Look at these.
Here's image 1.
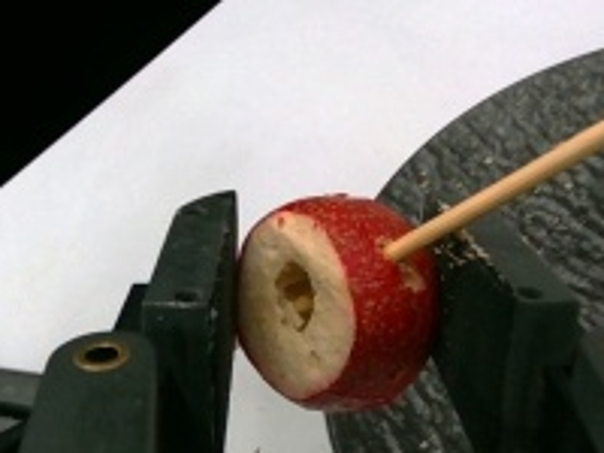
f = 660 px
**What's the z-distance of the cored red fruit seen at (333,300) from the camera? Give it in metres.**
0.084

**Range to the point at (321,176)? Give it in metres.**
0.312

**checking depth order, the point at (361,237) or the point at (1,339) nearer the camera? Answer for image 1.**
point at (361,237)

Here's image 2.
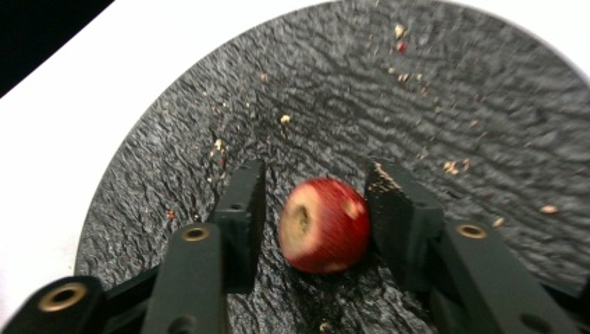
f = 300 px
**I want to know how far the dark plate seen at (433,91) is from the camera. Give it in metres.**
0.122

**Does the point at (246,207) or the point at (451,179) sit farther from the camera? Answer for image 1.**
point at (246,207)

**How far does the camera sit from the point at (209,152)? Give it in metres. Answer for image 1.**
0.370

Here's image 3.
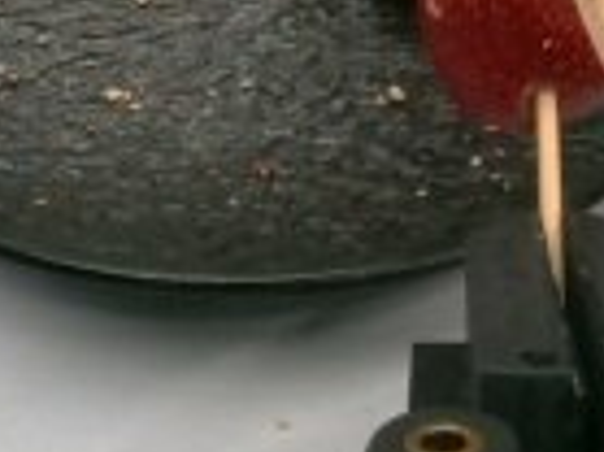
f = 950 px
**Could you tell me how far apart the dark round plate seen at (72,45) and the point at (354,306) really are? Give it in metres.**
0.095

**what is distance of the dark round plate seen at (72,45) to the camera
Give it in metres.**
0.231

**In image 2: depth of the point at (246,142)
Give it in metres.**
0.153

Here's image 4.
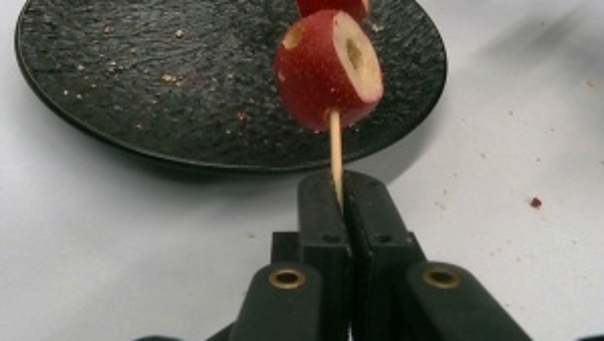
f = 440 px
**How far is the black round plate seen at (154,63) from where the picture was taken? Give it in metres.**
0.209

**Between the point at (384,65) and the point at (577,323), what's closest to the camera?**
point at (577,323)

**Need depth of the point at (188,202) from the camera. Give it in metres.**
0.173

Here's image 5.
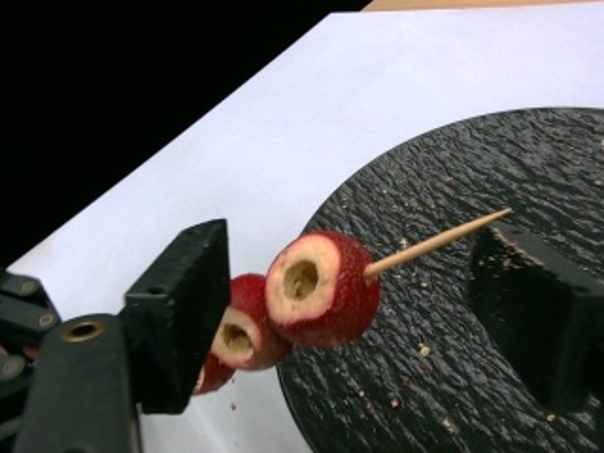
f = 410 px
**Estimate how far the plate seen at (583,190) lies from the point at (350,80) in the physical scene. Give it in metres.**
0.252

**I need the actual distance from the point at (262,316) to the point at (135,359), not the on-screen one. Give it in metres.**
0.047

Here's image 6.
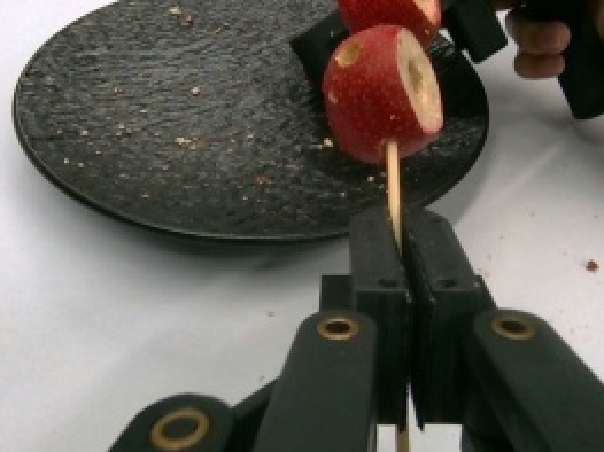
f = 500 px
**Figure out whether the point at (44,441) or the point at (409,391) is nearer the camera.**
point at (409,391)

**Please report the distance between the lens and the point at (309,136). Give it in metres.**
0.225

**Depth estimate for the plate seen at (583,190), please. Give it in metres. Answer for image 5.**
0.181

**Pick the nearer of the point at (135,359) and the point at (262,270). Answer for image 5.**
point at (135,359)

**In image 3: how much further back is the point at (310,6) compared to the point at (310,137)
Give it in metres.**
0.035

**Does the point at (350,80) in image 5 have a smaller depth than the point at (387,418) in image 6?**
nope

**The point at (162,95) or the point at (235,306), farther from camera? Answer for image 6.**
point at (162,95)

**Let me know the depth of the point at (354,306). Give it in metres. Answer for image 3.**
0.189

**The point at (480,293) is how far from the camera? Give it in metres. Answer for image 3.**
0.091

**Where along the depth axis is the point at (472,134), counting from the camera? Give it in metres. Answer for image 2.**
0.106

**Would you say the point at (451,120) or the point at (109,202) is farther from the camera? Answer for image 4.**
point at (451,120)

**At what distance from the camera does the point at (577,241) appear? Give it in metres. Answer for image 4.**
0.188

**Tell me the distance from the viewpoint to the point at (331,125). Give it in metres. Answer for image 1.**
0.334

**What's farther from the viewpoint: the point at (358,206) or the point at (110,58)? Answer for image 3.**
point at (110,58)

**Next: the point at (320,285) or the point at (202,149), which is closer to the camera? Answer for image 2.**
point at (320,285)

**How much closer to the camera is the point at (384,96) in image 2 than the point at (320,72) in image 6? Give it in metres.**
0.093

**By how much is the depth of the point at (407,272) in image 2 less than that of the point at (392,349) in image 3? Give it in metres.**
0.111

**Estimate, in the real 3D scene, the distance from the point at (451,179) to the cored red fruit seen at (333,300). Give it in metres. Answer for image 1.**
0.170

